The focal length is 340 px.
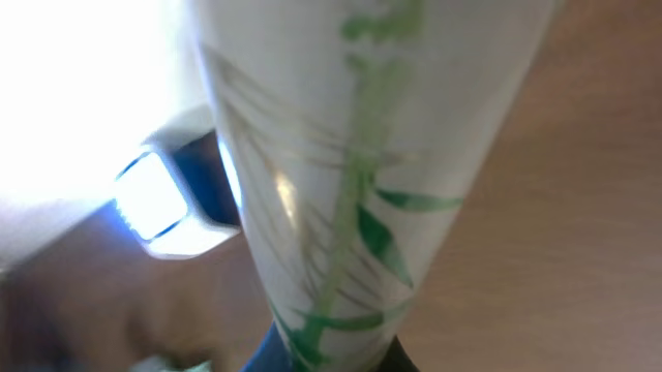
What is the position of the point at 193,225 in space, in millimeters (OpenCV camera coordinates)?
(-141, 43, 353)

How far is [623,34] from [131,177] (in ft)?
1.458

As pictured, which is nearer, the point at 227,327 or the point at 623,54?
the point at 623,54

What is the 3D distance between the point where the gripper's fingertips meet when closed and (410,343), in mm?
226

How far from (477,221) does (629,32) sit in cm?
15.5

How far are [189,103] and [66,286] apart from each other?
0.524m

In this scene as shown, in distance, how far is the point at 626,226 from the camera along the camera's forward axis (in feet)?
0.698

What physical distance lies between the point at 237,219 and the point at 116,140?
17.1cm

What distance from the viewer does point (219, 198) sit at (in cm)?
40.9

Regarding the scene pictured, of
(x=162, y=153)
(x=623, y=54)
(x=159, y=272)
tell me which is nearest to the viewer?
(x=623, y=54)

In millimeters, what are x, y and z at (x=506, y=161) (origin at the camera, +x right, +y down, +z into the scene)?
(133, -18, 249)

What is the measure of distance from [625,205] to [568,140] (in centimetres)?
5.3

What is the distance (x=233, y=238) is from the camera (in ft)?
1.313

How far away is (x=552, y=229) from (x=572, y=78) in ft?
0.347

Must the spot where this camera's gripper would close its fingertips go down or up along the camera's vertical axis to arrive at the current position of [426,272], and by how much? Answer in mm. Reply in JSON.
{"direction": "down", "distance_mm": 37}

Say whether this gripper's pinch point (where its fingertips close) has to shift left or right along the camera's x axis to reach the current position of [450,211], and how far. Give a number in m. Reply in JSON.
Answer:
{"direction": "right", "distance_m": 0.097}

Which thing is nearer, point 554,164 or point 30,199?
point 554,164

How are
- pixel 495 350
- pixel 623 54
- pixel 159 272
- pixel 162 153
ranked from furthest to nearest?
pixel 159 272, pixel 162 153, pixel 495 350, pixel 623 54

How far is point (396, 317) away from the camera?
29.1cm

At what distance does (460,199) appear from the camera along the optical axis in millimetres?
265

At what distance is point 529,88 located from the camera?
9.52 inches

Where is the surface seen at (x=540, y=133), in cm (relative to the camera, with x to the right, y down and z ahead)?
(15.1, -3.7, 23.8)

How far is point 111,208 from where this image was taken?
0.552 meters

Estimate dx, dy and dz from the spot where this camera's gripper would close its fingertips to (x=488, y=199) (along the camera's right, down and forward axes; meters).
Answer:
(0.123, -0.024, 0.160)

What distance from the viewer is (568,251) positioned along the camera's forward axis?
22.8 centimetres

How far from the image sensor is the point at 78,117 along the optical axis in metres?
0.334

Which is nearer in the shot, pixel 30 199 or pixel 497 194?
pixel 497 194
